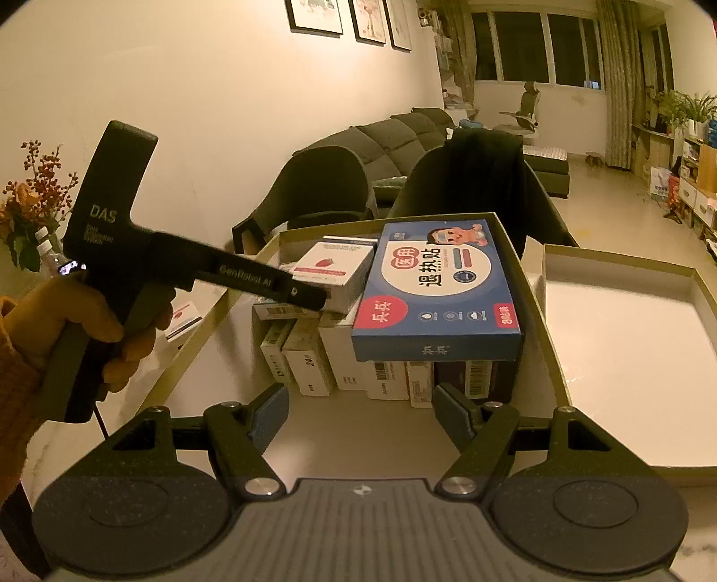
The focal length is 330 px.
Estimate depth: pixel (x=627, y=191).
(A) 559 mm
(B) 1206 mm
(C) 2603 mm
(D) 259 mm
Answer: C
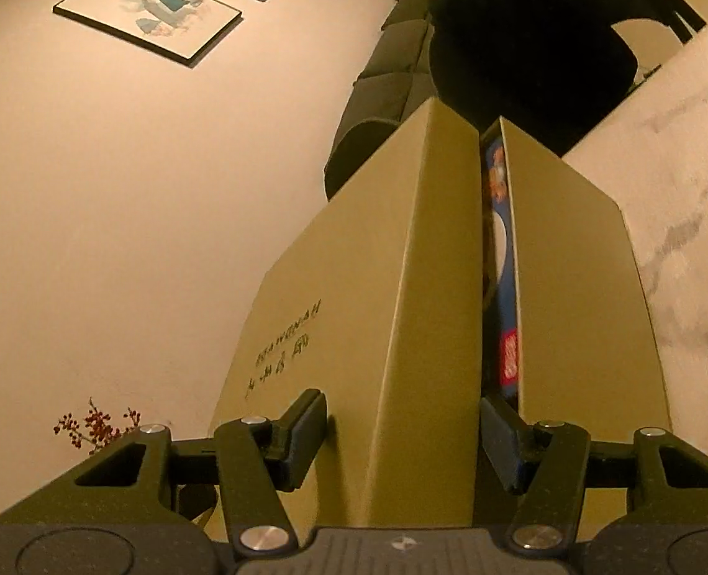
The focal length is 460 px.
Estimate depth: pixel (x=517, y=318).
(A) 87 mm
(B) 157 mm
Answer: B
